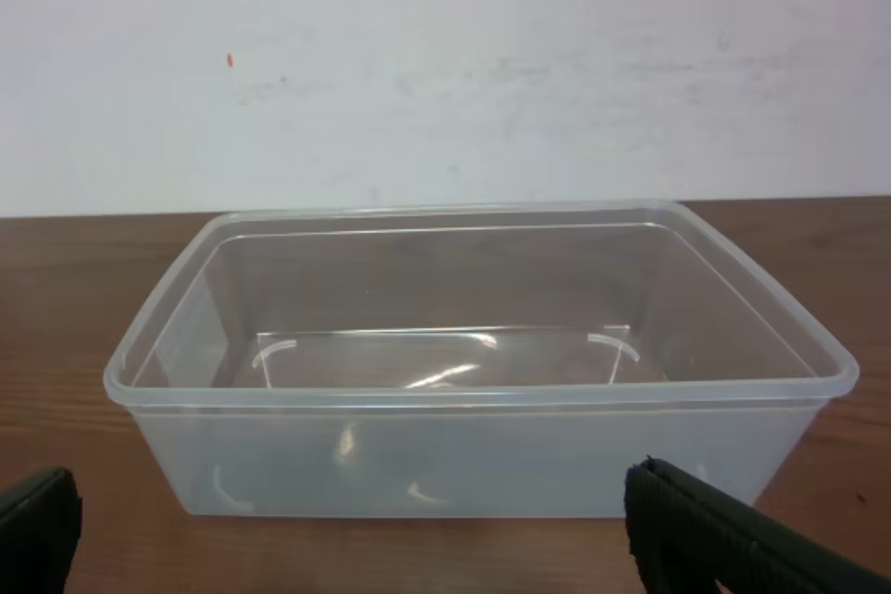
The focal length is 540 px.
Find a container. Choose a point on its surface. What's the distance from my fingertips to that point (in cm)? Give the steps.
Where the fingertips would meet: at (364, 487), depth ≈ 9.5 cm
Container: at (423, 362), depth ≈ 38.5 cm
Ahead = object depth − fingertip depth = 38.5 − 9.5 = 29.0 cm
Right of the fingertips ≈ 3.9 cm
Down from the fingertips ≈ 1.2 cm
Straight-line distance = √(ahead² + right² + down²) = √(29.0² + 3.9² + 1.2²) = 29.3 cm
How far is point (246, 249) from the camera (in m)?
0.38
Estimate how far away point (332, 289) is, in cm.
39.9
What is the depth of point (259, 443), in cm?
24.0
